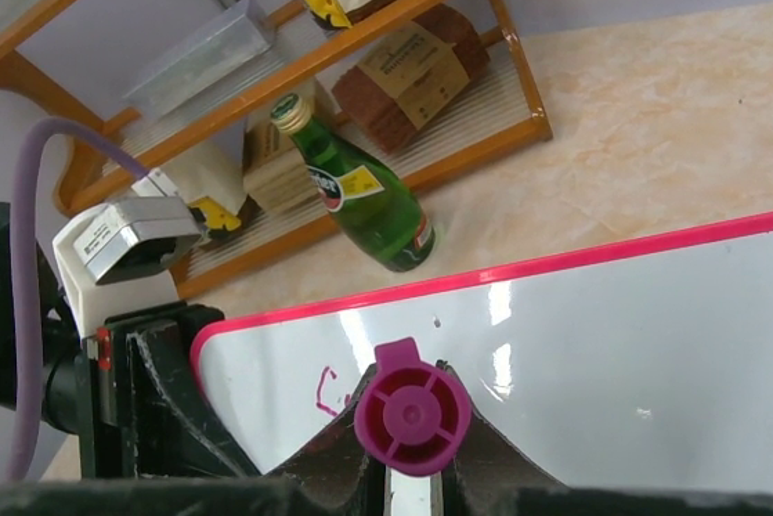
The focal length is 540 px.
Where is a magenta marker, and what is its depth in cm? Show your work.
Location: (412, 415)
Edges: (396, 470), (429, 364)
Span in pixels = sqrt((429 - 396)^2 + (470 - 364)^2) = 111 px
Actual span: about 1.6 cm
Distance = focal length * actual span / span in pixels = 540 * 1.6 / 111 = 7.8 cm
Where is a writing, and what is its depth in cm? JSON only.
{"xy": [324, 392], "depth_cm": 24.1}
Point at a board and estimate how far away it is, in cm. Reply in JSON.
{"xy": [653, 365], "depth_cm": 17.9}
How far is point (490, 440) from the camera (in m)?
0.092
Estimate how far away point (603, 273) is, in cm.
18.1
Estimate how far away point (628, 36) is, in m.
0.529
